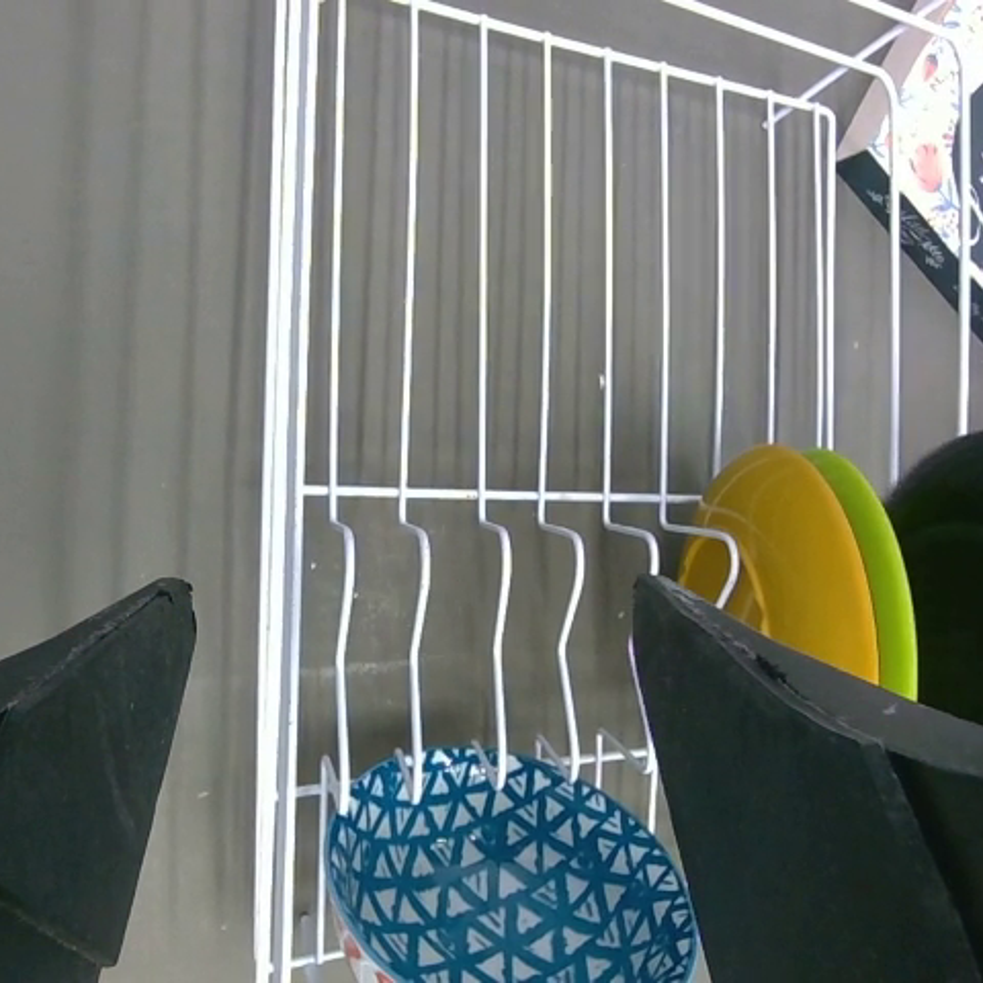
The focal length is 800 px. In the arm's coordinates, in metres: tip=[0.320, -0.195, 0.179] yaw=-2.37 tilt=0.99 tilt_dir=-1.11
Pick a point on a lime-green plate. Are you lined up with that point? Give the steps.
Lime-green plate: pixel (873, 531)
Where the gripper would land if lowered vertically: (234, 565)
Offset right in the image ≈ 0.177 m
Offset up in the image ≈ 0.012 m
Image right, in the arm's axes = (cos(yaw), sin(yaw)) = (cos(-2.37), sin(-2.37)) = (-0.717, -0.697)
Image up, in the arm's axes = (-sin(yaw), cos(yaw)) = (0.697, -0.717)
Move = offset right * image right + offset up * image up = 0.177 * (-0.717, -0.697) + 0.012 * (0.697, -0.717) = (-0.119, -0.132) m
New position = tip + move = (0.320, -0.195) + (-0.119, -0.132) = (0.201, -0.327) m
Distance to move = sqrt((-0.119)^2 + (-0.132)^2) = 0.178 m
Lined up (within 0.02 m)? 0.178 >= 0.02, so no
